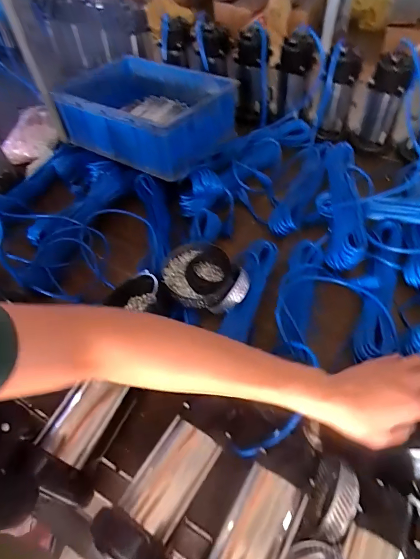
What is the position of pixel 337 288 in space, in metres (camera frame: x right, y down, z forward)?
(0.259, 0.017, 0.712)

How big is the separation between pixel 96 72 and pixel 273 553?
1163 mm

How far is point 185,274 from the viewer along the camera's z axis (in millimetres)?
702

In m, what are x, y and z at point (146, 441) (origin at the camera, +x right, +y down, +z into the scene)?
(-0.105, 0.269, 0.595)

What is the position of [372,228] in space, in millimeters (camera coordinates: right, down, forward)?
(362, -112, 778)

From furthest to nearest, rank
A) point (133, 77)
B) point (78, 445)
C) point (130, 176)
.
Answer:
point (133, 77) → point (130, 176) → point (78, 445)

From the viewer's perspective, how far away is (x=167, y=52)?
111.4cm

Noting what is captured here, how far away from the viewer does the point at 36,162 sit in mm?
1052

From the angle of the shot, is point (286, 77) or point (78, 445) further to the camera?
point (286, 77)

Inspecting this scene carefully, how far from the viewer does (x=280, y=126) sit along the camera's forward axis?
105.3cm

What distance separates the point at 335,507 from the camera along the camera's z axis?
1.423ft

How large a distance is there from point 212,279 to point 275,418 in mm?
286

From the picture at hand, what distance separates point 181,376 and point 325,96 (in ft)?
2.965

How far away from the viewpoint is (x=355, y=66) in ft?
2.976

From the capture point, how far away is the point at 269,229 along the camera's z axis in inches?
33.40

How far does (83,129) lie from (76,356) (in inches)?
30.49

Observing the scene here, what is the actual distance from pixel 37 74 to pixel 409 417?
1.116 m

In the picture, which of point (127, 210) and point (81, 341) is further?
point (127, 210)

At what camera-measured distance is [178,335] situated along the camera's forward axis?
0.359 m

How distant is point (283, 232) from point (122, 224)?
374mm

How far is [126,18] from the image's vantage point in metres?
1.182

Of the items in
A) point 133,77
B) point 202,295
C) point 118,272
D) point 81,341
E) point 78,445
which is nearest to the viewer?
point 81,341

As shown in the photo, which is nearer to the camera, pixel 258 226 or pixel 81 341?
pixel 81 341
